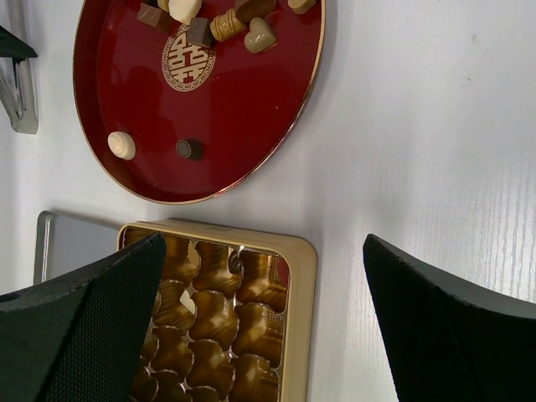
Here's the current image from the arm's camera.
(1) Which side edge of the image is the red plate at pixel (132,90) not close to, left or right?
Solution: Right
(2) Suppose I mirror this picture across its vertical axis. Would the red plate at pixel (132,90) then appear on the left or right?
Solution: Right
